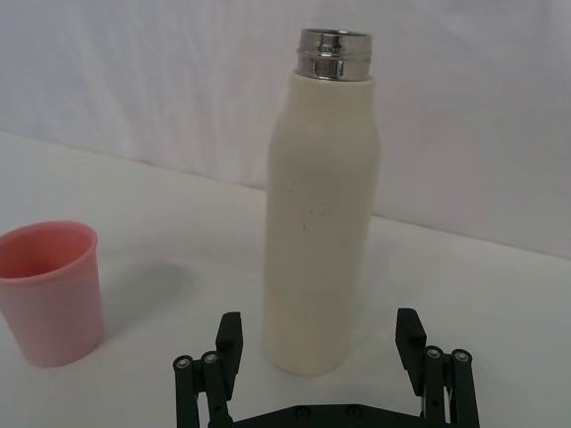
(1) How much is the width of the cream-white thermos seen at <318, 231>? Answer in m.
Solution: 0.064 m
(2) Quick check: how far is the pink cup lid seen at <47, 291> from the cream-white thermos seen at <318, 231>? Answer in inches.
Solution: 6.7 in
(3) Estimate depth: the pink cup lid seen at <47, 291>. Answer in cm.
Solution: 23.6 cm
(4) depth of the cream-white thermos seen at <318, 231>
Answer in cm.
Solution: 22.3 cm
